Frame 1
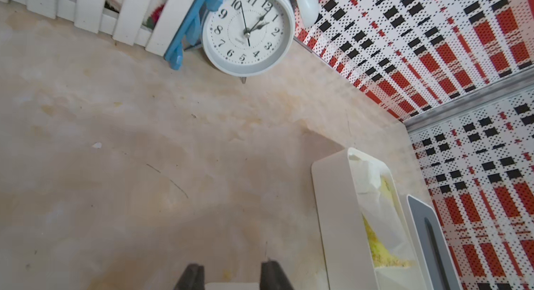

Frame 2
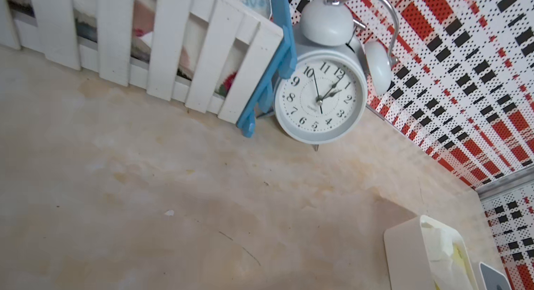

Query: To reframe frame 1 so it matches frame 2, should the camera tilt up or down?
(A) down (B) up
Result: B
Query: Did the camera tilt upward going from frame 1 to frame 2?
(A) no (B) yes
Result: B
